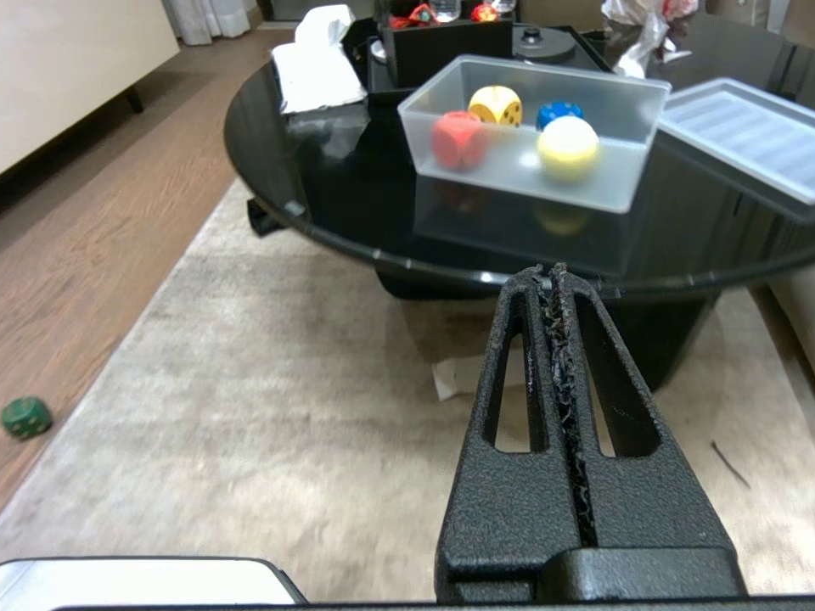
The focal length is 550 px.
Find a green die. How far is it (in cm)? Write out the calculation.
Pixel: (25, 417)
Edge pixels: (19, 398), (32, 437)
Size in the image = √((32 - 19)² + (437 - 398)²) = 41 px
True size ≈ 6.2 cm
Depth = focal length · true size / size in the image = 550 · 6.2 / 41 = 83.2 cm
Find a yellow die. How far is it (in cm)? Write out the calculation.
Pixel: (495, 103)
Edge pixels: (470, 99), (522, 109)
Size in the image = √((522 - 470)² + (109 - 99)²) = 53 px
True size ≈ 6.1 cm
Depth = focal length · true size / size in the image = 550 · 6.1 / 53 = 63.3 cm
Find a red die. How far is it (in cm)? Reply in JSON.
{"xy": [458, 139], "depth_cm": 55.0}
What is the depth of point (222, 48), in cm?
220.8
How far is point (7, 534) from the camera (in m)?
0.73
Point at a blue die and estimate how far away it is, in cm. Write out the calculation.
Pixel: (558, 112)
Edge pixels: (537, 118), (579, 107)
Size in the image = √((579 - 537)² + (118 - 107)²) = 43 px
True size ≈ 4.8 cm
Depth = focal length · true size / size in the image = 550 · 4.8 / 43 = 61.4 cm
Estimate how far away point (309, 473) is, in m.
0.79
